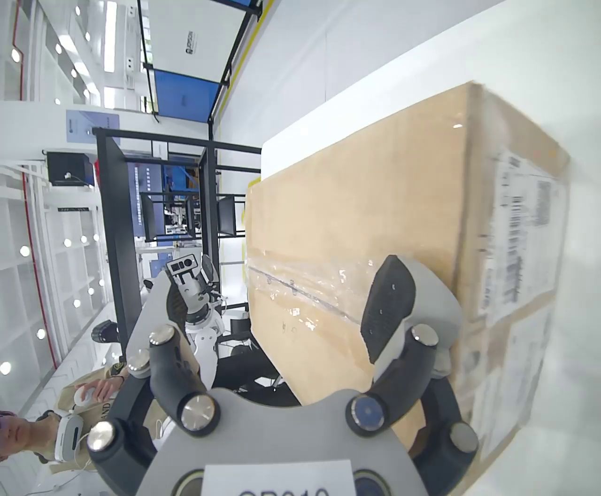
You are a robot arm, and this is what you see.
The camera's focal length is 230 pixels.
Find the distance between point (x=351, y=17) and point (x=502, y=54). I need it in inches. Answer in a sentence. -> The straight-line distance between point (x=351, y=17) and point (x=502, y=54) is 54.9 inches.
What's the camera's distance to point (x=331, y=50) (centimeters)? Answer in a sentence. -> From the lens, point (x=331, y=50) is about 125.6 centimeters away.
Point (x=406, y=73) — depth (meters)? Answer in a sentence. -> Along the camera's viewing axis, point (x=406, y=73) is 0.268 meters out.
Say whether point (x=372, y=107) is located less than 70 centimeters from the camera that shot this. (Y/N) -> Y
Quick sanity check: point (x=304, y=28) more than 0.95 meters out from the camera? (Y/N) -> Y
